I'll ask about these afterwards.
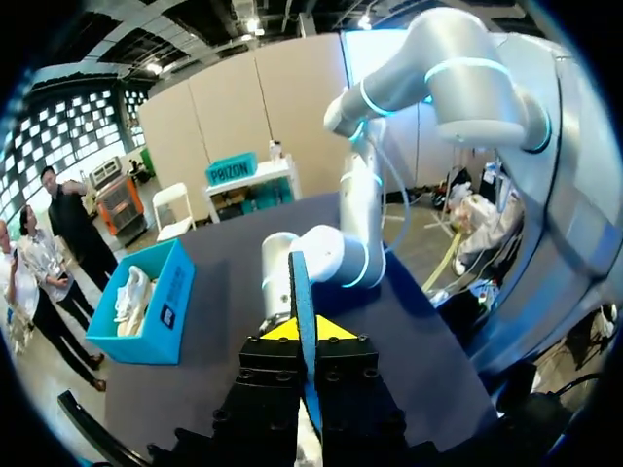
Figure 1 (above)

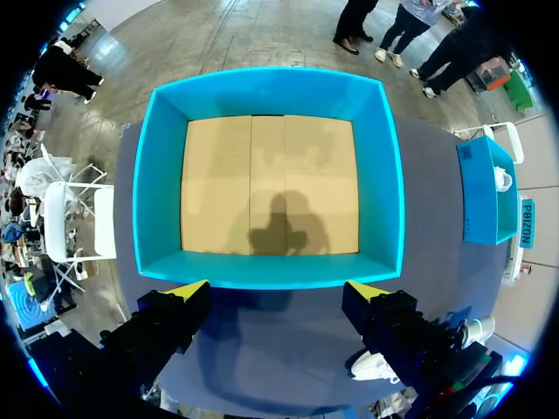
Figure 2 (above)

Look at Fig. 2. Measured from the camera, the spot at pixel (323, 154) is 0.34 m away.
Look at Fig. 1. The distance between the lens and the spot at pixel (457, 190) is 1.81 m.
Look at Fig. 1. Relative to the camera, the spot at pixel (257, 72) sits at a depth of 1.42 m.
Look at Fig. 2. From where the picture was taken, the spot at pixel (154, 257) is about 0.24 m away.
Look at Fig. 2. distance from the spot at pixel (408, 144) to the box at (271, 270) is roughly 0.42 m
